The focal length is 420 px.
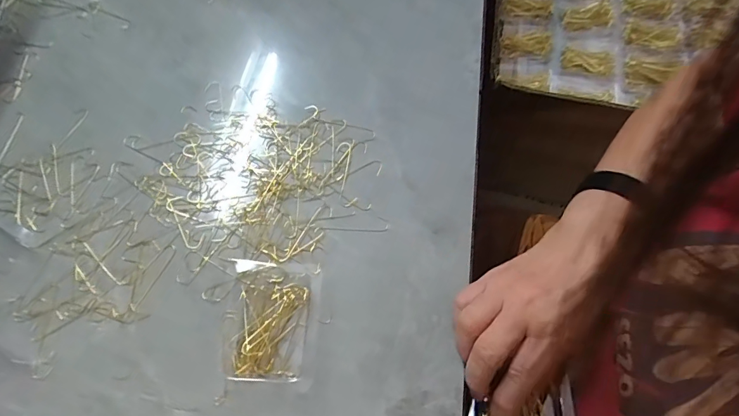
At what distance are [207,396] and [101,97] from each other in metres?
0.304

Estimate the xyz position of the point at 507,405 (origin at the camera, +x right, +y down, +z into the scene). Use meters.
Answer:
(0.093, 0.133, 0.281)

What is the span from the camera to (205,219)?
0.355 m

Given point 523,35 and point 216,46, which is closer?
point 216,46

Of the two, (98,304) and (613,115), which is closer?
(98,304)

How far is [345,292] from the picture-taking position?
330 mm

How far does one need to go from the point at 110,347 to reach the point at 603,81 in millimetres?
644

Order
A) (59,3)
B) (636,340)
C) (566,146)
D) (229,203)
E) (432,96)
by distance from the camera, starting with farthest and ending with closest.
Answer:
(566,146)
(59,3)
(432,96)
(229,203)
(636,340)

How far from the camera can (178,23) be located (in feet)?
1.487

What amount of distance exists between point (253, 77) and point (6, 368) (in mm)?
314

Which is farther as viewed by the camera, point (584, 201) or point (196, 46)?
point (196, 46)

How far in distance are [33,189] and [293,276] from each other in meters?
0.253

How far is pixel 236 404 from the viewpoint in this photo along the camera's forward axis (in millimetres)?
300

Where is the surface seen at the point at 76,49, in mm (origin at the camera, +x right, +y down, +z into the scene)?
(-311, -168, 442)

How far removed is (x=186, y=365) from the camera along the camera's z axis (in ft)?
1.025

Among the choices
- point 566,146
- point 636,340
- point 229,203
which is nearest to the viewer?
point 636,340

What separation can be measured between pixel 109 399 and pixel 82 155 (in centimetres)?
21.7

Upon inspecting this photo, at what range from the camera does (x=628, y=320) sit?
0.848 feet

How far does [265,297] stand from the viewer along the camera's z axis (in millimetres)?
323

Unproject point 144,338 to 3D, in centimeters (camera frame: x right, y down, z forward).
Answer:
(-17.3, 10.0, 32.0)

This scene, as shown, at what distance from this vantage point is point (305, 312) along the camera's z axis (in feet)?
1.052

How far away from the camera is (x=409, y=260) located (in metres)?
0.342

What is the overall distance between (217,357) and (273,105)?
231 millimetres
